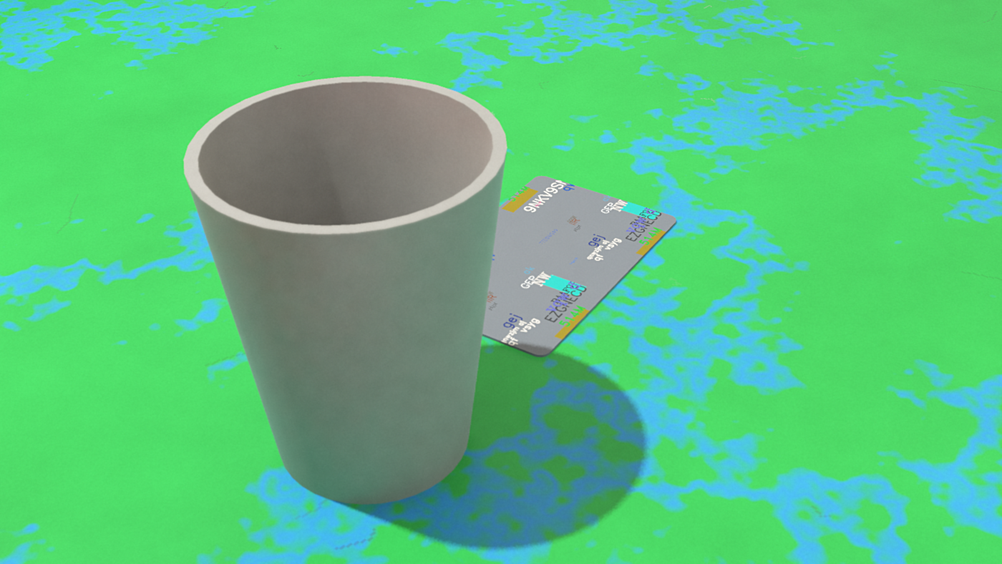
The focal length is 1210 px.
> How much distance separates the camera from the card?
A) 0.377 metres
B) 0.224 metres
A
> How much length does the cup have?
A) 0.051 metres
B) 0.101 metres
C) 0.026 metres
B
> Does the cup surpass 0.03 metres in width?
A) No
B) Yes
B
